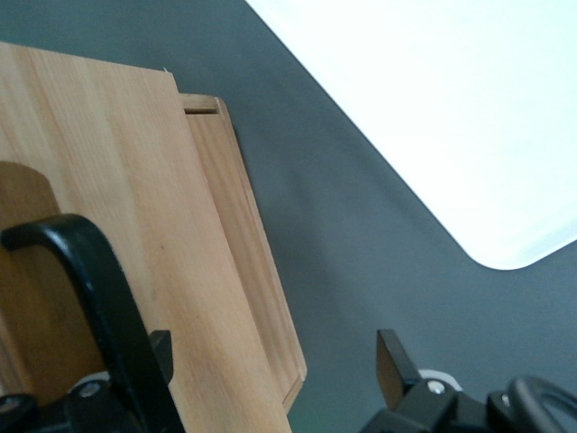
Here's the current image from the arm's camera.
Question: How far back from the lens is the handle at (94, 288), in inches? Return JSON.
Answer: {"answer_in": 3.9}

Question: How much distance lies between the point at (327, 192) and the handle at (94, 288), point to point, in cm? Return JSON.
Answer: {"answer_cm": 27.5}

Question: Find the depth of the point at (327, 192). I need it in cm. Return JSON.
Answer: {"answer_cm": 35.4}

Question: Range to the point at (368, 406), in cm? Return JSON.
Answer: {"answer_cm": 40.4}

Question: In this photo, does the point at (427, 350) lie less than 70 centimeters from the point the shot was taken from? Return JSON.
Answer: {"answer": true}

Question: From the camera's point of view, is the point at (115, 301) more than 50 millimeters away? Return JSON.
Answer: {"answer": true}

